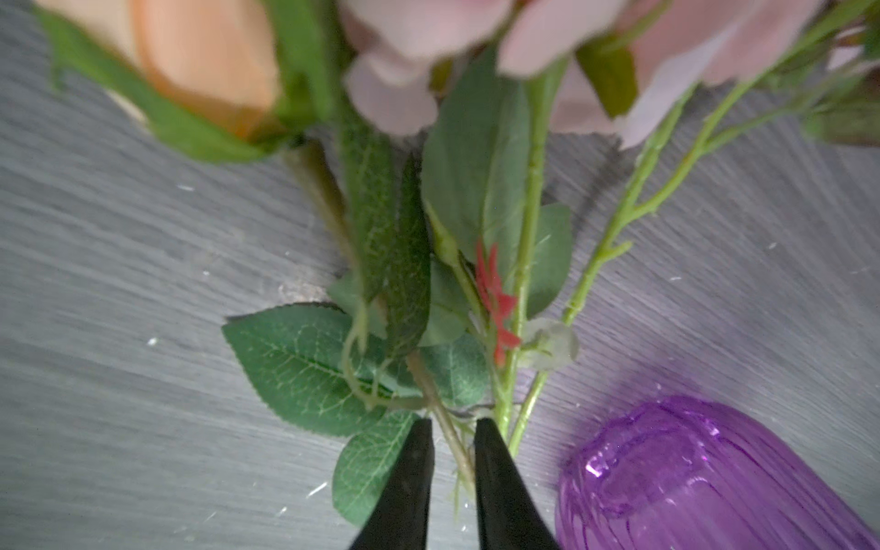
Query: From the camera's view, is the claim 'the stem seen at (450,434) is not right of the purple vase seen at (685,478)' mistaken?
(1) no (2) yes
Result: 1
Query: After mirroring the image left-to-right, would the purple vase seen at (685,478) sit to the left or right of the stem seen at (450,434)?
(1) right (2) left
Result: 2
